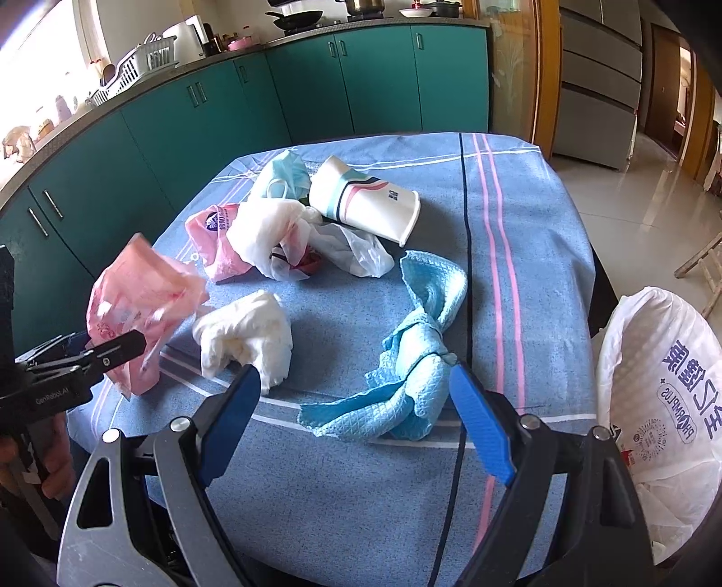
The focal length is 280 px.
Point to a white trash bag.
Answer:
(664, 384)

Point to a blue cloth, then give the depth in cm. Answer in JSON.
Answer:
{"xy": [415, 357], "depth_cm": 14.3}

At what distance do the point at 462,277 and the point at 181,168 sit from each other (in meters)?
1.031

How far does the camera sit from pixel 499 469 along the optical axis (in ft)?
0.199

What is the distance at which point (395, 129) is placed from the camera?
1509 millimetres

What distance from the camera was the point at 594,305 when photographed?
187 mm

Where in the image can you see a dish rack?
[136,68]

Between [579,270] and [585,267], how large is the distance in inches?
1.04

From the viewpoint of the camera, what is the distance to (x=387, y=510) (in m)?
0.117

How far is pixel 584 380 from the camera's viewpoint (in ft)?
0.434

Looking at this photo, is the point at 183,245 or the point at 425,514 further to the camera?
the point at 183,245

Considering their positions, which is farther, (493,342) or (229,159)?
(229,159)

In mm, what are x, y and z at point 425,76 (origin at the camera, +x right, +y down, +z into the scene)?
(384, -1228, 1191)

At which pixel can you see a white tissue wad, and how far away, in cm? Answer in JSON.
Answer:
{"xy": [248, 339], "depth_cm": 16.1}

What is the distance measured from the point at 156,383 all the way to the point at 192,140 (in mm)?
1017

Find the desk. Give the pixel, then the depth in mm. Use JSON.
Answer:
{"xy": [519, 226], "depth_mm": 227}

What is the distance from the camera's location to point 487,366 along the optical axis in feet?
0.520

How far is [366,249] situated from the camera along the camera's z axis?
200mm

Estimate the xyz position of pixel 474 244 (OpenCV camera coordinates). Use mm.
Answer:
(102, -43, 225)

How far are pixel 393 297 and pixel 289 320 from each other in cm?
8.0

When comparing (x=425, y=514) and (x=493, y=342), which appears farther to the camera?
(x=493, y=342)

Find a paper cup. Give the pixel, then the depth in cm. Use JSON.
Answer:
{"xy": [366, 203], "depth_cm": 20.2}

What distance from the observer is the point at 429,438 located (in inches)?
5.50
